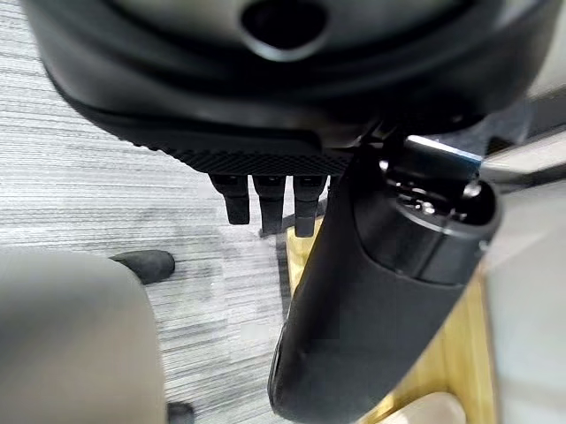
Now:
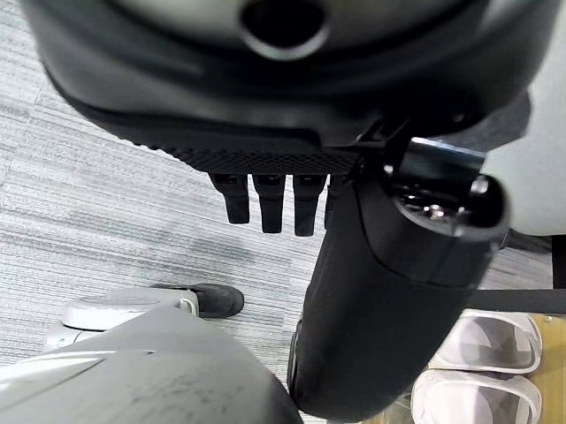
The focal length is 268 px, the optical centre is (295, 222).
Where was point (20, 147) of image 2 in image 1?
out of view
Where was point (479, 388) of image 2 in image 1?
hidden
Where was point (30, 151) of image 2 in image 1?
out of view
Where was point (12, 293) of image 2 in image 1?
out of view
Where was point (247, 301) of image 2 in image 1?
[181, 260]
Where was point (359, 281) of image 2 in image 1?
on the gripper
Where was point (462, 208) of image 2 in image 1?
on the gripper
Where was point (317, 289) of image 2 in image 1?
on the gripper
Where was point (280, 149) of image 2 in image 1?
on the gripper
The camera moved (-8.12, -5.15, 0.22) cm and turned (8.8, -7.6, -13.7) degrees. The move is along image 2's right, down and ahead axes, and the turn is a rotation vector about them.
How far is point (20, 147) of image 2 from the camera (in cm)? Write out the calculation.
In image 1: out of view, so can't triangulate
Depth ~ 48.2 cm
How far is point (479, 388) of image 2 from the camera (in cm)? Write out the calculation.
In image 1: hidden, so can't triangulate
Depth ~ 37.7 cm
